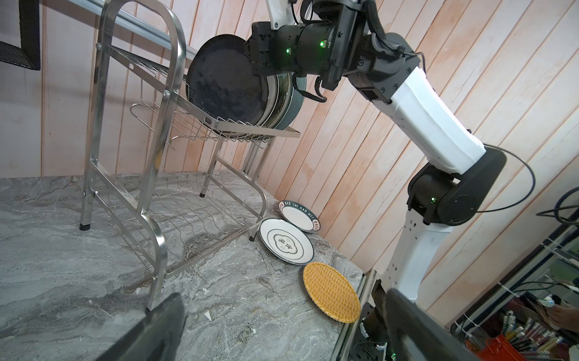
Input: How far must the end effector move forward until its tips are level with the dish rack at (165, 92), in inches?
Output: Roughly 8.5 in.
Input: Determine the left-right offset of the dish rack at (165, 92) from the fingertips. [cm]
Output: Left 14.4 cm.
